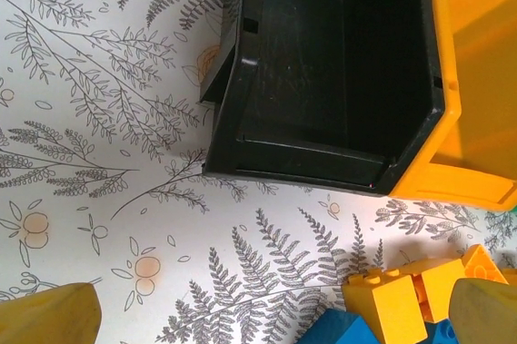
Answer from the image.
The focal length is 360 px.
<question>how far ahead of the gripper tips is the black bin seen at (323,81) along its axis
(in inches) Leave out the unit.</question>
<answer>7.6</answer>
<question>lateral delta fingertips to the yellow brick seen at (382,298)
(in inches) Leave out the unit. Positive means right.</question>
<answer>2.6</answer>
<question>Say the move that gets the fingers lined up with the black bin seen at (323,81). (in inches) Leave out the unit. Positive means right and down.</question>
<answer>1.5, -0.6</answer>
<question>Relative to my gripper, is the yellow-orange bin seen at (489,151) on the left or the right?</question>
<answer>right</answer>
<question>Up or down from the gripper's aim in the wrist cam: how far to the yellow brick seen at (382,298)? (in inches) Leave out the unit. Positive means down.</question>
<answer>3.4</answer>
